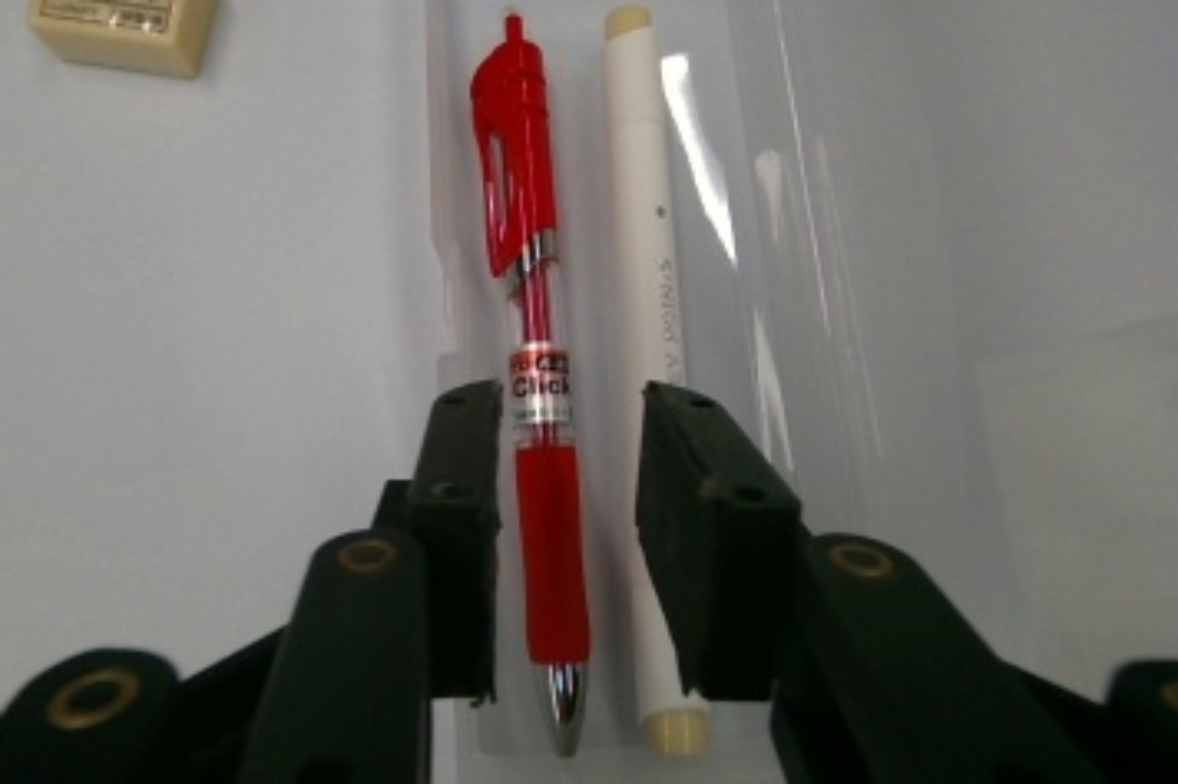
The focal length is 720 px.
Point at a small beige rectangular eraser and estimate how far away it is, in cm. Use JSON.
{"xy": [137, 31], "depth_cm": 15.0}
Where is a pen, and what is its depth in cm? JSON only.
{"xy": [507, 84], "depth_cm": 14.7}
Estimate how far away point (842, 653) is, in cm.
5.8
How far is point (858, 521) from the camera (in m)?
0.140
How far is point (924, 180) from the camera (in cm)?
15.5
